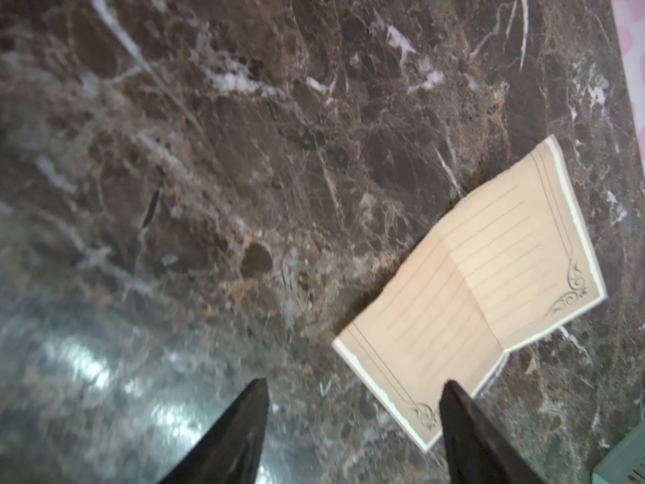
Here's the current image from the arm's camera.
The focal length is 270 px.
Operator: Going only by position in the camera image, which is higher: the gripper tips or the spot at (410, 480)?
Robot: The gripper tips.
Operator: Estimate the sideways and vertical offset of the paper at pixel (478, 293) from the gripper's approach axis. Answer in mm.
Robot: 89 mm to the right / 31 mm down.
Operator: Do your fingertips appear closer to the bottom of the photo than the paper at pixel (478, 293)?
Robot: Yes.
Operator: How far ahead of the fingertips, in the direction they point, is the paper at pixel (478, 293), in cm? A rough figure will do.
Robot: ~10 cm.
